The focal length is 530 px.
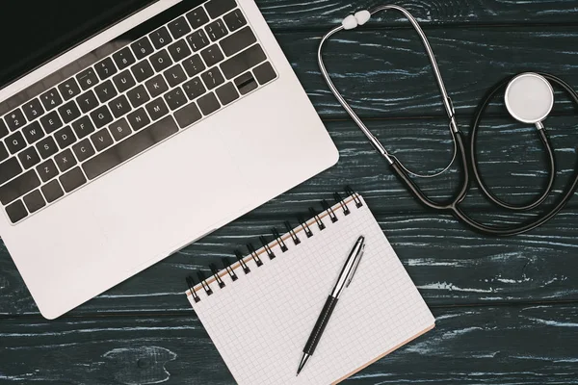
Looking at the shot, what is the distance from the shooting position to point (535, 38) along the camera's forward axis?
0.73 metres

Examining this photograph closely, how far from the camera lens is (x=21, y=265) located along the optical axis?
67cm

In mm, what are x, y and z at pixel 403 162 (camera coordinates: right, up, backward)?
(159, 42, -731)

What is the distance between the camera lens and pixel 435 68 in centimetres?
72

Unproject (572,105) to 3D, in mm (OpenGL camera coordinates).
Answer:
(392, 121, -727)

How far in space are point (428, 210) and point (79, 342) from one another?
1.69ft

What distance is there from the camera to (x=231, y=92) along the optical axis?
0.66 metres

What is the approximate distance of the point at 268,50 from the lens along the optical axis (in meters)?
0.67

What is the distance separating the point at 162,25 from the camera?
66 centimetres

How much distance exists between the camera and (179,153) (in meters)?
0.66

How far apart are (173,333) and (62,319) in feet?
0.51

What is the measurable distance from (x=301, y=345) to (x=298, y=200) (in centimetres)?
19

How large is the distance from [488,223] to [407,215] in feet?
0.37

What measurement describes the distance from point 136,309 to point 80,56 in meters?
0.34

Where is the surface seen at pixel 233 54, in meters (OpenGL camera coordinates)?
(-0.07, 0.17, -0.66)

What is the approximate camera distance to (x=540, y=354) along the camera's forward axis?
0.73m

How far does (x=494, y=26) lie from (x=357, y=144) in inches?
10.0

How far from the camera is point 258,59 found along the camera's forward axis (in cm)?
67
